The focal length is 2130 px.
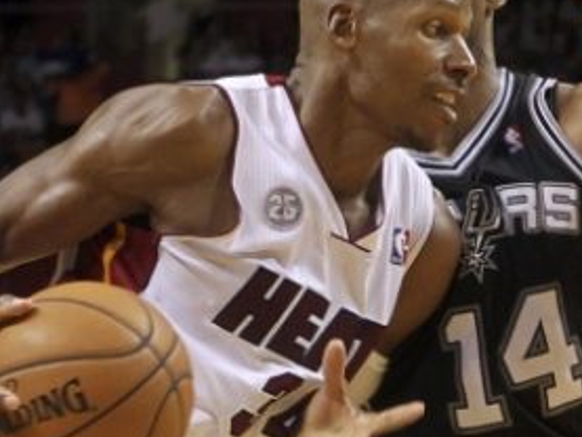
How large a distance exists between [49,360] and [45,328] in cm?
5

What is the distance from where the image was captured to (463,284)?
4214 mm

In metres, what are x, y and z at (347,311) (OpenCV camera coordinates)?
(0.10, 0.17, 3.95)

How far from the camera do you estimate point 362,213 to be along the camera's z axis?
4007 millimetres

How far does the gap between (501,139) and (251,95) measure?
65 cm

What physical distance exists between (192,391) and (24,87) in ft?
53.3

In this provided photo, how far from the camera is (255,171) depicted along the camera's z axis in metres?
3.83

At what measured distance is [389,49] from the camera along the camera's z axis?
12.8ft

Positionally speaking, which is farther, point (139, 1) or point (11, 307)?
point (139, 1)

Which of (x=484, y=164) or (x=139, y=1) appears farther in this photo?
(x=139, y=1)

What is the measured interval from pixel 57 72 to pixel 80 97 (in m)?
0.45

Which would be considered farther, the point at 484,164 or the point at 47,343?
the point at 484,164

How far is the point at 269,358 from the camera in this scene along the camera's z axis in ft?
12.7

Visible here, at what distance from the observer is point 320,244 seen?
3.91 meters

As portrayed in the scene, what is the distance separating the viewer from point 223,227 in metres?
3.81

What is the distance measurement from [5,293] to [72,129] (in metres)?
15.5

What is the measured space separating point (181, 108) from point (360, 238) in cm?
45

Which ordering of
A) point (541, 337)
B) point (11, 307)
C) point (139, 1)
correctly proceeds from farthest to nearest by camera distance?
point (139, 1), point (541, 337), point (11, 307)

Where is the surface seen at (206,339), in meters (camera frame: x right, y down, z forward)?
(-0.15, 0.22, 3.86)

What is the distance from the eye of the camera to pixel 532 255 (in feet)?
13.8

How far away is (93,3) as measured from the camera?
71.2 ft

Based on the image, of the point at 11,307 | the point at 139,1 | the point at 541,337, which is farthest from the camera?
the point at 139,1

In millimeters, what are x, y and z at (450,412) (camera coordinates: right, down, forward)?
(317, 387, 4234)
